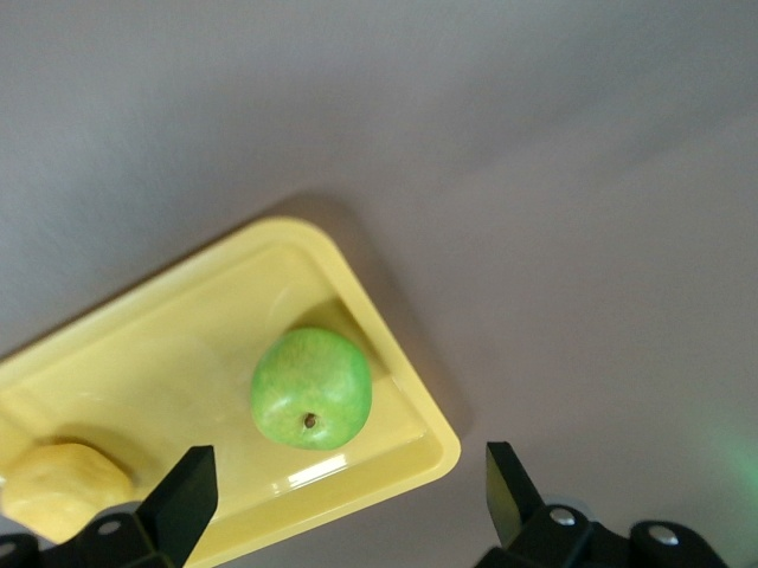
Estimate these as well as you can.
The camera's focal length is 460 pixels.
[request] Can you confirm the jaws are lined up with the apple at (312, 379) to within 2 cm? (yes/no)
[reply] No
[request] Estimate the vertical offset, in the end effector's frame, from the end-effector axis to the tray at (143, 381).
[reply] Down by 36 mm
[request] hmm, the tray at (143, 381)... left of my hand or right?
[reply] Left
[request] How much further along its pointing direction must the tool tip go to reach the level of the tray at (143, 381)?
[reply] Approximately 188 mm
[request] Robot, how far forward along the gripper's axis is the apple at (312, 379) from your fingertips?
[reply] Approximately 122 mm
